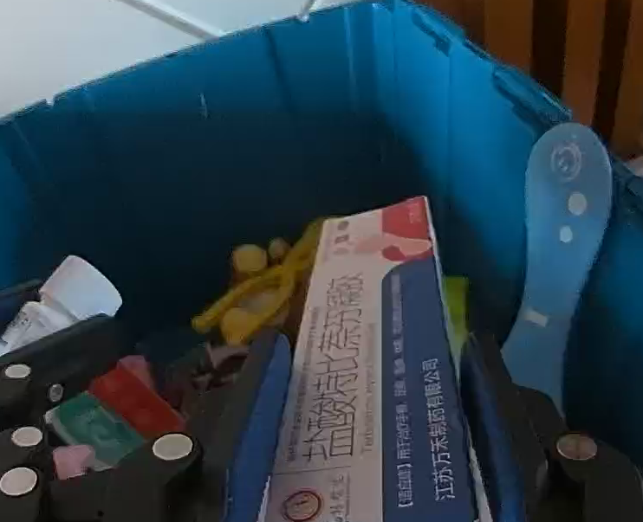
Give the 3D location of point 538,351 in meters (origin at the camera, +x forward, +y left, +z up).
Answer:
(0.248, -0.106, -0.047)

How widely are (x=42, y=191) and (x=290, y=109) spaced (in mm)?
235

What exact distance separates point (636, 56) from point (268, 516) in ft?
2.89

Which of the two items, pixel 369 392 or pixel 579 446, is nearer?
pixel 579 446

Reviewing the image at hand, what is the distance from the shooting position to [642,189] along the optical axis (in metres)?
0.20

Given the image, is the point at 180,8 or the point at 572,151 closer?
the point at 572,151

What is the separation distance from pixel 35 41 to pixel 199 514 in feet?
2.16

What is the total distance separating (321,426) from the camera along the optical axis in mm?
104

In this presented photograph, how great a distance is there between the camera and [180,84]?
1.341 ft

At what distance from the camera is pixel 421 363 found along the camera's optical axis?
4.43 inches

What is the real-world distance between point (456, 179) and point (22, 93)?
1.806ft

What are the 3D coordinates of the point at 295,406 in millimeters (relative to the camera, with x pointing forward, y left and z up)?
(112, 6, -31)

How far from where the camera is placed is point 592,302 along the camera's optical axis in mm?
236

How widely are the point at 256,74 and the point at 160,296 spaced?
244 mm

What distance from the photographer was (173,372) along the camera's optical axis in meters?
0.41

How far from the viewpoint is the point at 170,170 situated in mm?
450

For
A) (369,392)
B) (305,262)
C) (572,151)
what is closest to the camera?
(369,392)

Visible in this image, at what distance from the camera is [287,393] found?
0.12 m

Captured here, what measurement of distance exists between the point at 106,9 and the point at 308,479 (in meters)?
0.63

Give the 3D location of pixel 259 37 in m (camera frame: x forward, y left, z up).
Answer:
(0.403, 0.053, 0.178)

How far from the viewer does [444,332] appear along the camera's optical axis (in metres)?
0.12

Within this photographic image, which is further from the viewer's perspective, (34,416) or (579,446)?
(34,416)

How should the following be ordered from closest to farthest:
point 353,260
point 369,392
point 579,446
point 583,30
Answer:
point 579,446, point 369,392, point 353,260, point 583,30
